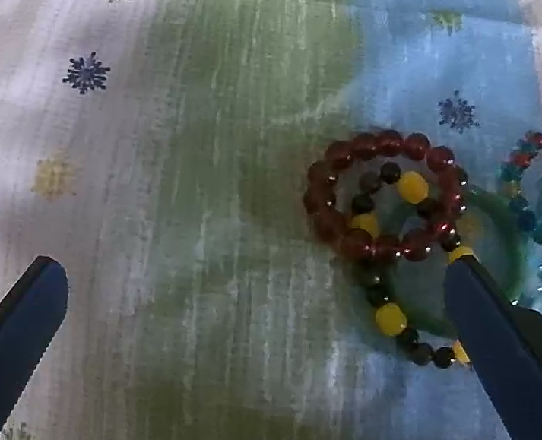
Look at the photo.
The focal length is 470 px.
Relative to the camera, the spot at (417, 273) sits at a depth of 0.202 m.
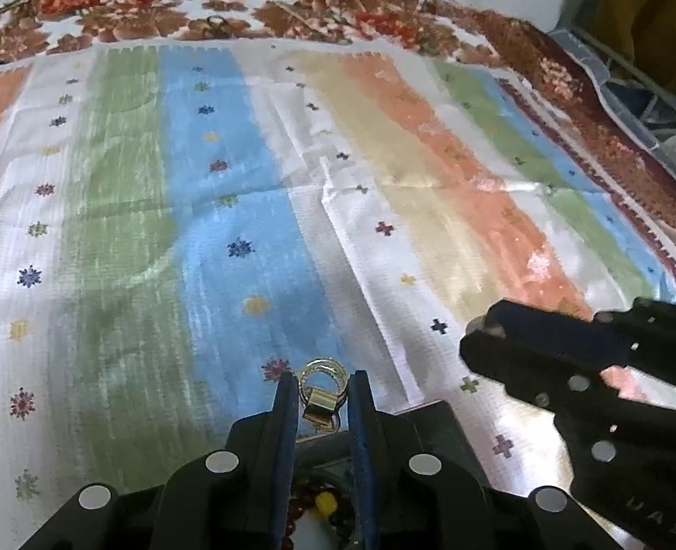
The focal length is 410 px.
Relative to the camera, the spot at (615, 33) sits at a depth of 0.892 m.
